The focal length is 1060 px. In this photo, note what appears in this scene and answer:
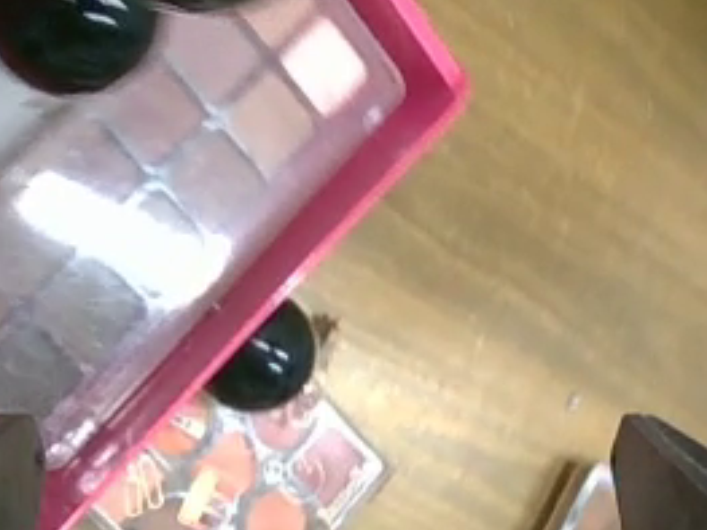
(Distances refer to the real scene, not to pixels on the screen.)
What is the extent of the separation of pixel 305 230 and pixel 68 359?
0.06 meters

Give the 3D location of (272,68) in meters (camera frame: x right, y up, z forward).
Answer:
(-0.019, 0.047, 0.256)

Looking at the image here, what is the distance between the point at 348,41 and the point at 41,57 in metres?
0.11

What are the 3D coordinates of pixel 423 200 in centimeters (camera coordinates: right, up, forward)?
(2.1, 1.9, 31.3)

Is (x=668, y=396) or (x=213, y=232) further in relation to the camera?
(x=668, y=396)

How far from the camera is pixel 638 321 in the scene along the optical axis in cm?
35.2

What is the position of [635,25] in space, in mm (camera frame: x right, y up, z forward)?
(95, 80, 355)

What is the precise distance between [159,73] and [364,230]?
3.18 inches

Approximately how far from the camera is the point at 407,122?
26.1 cm

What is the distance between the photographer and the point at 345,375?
29.9 centimetres

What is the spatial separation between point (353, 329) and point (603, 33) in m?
0.13

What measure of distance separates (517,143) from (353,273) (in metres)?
0.07

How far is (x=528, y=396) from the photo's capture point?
329 millimetres

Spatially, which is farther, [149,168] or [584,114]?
[584,114]

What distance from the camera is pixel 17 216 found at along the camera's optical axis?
0.23 m

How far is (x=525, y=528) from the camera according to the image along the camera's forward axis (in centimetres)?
32.7

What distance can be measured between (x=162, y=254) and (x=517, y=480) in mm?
145

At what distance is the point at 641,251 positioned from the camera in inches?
13.92

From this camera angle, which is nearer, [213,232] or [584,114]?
[213,232]

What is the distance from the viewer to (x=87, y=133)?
0.24 m

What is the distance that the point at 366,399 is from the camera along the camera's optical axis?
302mm
